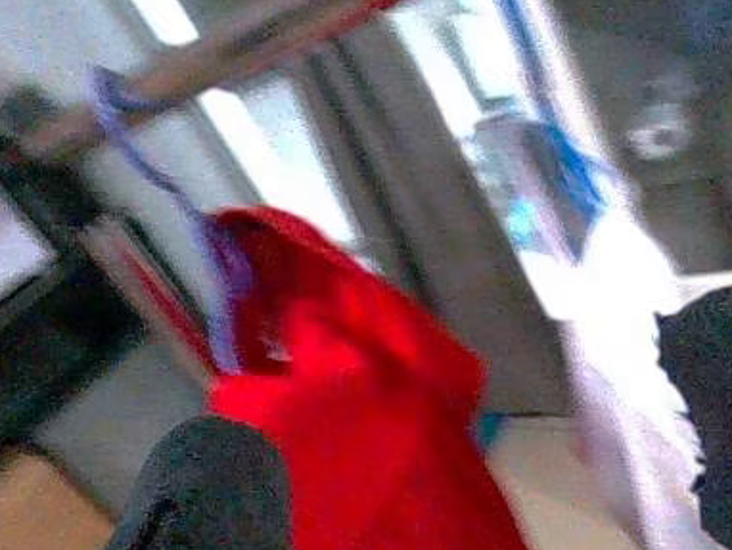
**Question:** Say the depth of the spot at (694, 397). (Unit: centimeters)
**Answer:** About 10 cm from the camera.

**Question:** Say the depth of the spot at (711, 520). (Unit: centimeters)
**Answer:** About 10 cm from the camera.

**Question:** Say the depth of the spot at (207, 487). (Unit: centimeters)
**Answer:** About 8 cm from the camera.

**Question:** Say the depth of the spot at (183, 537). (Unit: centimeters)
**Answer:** About 7 cm from the camera.

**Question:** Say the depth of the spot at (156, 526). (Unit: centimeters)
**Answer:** About 8 cm from the camera.

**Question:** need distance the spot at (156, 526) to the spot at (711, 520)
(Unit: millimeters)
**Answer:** roughly 69 mm

